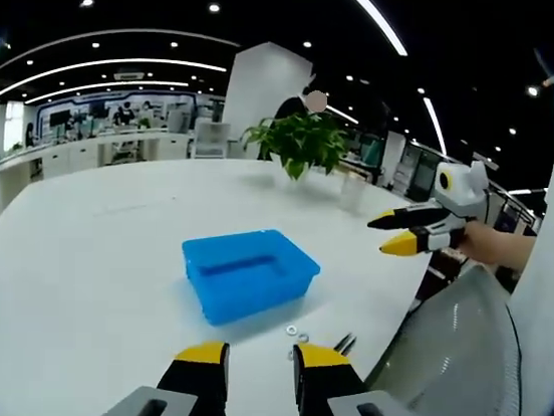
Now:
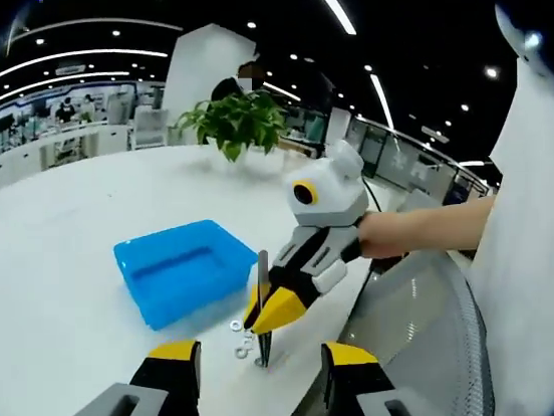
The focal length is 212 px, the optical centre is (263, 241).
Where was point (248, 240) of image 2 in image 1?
[311, 253]
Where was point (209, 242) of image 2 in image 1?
[273, 251]
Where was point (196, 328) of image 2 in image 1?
[254, 329]
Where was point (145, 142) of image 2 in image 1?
[203, 152]
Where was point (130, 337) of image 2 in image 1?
[187, 328]
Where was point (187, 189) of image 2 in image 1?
[250, 201]
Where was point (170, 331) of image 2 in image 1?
[229, 329]
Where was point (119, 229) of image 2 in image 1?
[181, 231]
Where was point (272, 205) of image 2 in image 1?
[331, 225]
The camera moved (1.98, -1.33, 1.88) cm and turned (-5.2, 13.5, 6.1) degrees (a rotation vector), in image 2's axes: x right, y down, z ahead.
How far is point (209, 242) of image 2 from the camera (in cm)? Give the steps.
Same point in image 1: (273, 251)
Lens distortion: small
With the camera's turn undone = (273, 251) rotated by (5.2, -13.5, -6.1) degrees = (223, 233)
Shift in x = 223 - 209 = 14 px
Pixels from centre = 223 - 263 = -40 px
Depth = (focal length · move right - pixels from centre · move ahead) / shift = (212 · 1.98 - (-40) · 1.88) / 14 = (419.76 - (-75.2)) / 14 = 494.96 / 14 = 35.4 cm
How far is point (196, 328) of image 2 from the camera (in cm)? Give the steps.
Same point in image 1: (254, 329)
Lens distortion: too large to triangulate
Depth by eye ≈ 22.9 cm
